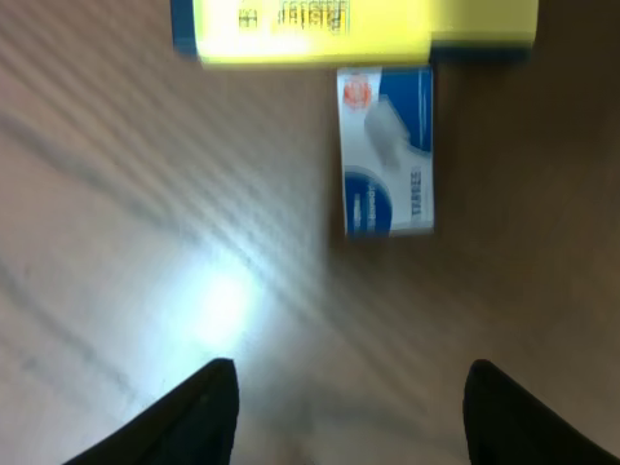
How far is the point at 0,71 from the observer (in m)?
0.155

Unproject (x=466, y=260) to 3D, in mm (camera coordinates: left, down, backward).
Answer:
(-60, 11, -157)

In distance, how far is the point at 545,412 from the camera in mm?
64

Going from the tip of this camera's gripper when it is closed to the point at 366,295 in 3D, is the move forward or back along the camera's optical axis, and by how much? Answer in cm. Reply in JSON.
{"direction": "forward", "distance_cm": 6.7}

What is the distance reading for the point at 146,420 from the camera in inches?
2.66

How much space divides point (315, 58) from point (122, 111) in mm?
72

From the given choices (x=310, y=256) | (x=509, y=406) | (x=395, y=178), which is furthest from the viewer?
(x=310, y=256)

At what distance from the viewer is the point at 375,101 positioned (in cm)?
13.4

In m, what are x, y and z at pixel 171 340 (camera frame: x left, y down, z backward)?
(0.054, 0.043, -0.171)

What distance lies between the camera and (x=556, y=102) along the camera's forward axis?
0.469ft

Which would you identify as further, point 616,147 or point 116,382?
point 116,382

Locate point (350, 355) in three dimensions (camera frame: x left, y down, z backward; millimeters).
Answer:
(-17, 49, -168)

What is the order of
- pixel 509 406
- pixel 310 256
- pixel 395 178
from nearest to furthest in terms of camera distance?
pixel 509 406 < pixel 395 178 < pixel 310 256

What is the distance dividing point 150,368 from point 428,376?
112mm

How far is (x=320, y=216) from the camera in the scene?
157 mm

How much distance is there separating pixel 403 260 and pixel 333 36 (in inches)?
3.23

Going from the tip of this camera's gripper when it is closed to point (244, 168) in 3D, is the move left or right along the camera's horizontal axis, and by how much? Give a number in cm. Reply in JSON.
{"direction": "left", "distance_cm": 3.1}

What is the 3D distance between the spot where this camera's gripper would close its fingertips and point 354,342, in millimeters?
73

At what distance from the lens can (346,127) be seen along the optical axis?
137 millimetres

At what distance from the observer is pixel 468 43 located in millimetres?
129

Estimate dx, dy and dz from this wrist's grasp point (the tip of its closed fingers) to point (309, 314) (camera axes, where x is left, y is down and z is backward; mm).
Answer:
(8, -2, -70)

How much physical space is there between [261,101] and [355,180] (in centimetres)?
4.5

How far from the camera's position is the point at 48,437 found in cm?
18.4

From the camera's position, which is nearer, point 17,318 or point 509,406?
point 509,406

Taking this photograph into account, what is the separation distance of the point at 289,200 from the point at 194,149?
1.53 inches
